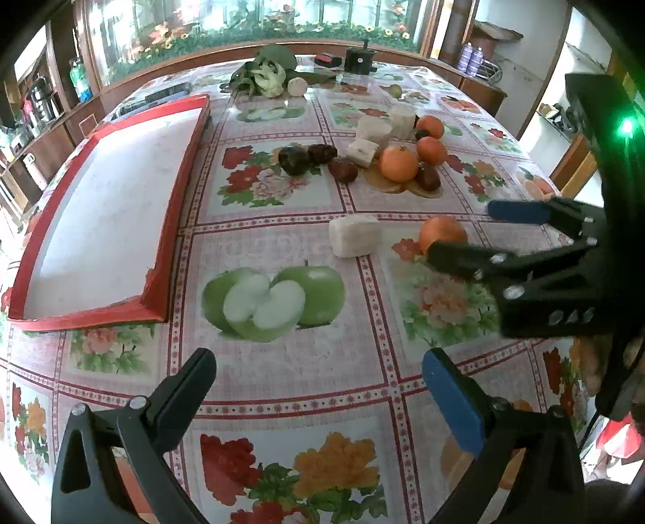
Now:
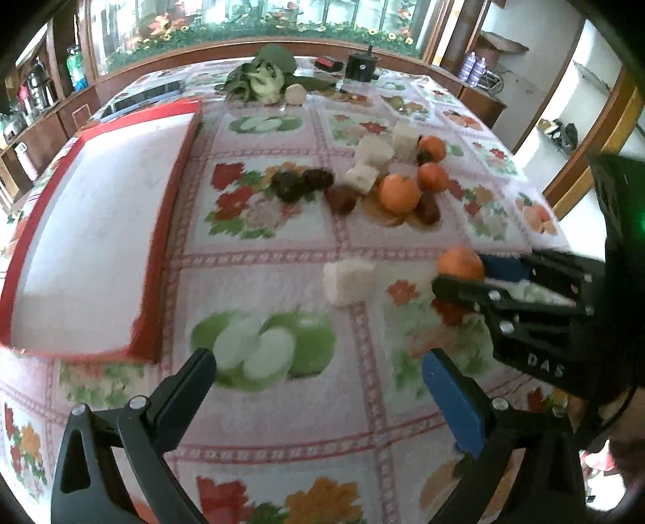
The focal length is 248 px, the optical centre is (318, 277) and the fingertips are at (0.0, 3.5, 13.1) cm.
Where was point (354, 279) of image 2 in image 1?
[359, 233]
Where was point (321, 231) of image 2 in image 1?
[326, 199]
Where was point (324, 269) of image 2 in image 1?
[330, 225]
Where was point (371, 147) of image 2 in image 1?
[369, 126]
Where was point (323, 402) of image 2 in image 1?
[334, 352]
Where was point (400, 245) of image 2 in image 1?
[403, 209]
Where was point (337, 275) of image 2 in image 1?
[342, 229]
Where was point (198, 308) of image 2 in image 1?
[210, 268]
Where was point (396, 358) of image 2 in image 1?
[406, 309]
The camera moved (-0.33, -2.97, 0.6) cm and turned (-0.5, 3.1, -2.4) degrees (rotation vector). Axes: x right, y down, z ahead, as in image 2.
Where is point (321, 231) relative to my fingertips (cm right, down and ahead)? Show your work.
In image 1: (326, 199)
Lens distortion: too large to triangulate
Estimated depth: about 18.0 cm
Right of the camera = (x - centre x) * depth / focal length = (321 - 318) * 18.0 / 248 = 0.2 cm
Down from the camera = (y - centre y) * depth / focal length = (231 - 277) * 18.0 / 248 = -3.3 cm
Offset = (right, down, depth) - fingertips = (0.2, -3.3, 18.0) - (0.0, 3.5, 13.1) = (0.2, -6.8, 4.9) cm
If I closed now, would that point be between the fingertips? no
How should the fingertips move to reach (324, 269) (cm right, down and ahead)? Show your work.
In image 1: (330, 225)
Lens distortion: small
With the camera's turn undone = (330, 225) rotated by (0.5, -3.1, 2.4) degrees = (319, 223)
Disparity in y = 223 - 269 = -46 px
Pixels from centre = 223 - 277 = -54 px
Depth = (focal length * move down - pixels from centre * move ahead) / disparity = (248 * (-2.97) - (-54) * 0.6) / (-46) = (-736.56 - (-32.4)) / (-46) = -704.16 / (-46) = 15.3 cm
Right of the camera = (x - centre x) * depth / focal length = (324 - 318) * 15.3 / 248 = 0.4 cm
Down from the camera = (y - centre y) * depth / focal length = (269 - 277) * 15.3 / 248 = -0.5 cm
Offset = (right, down, depth) - fingertips = (0.4, -0.5, 15.3) - (0.0, 3.5, 13.1) = (0.4, -4.0, 2.2) cm
If I closed now, would that point be between the fingertips? no
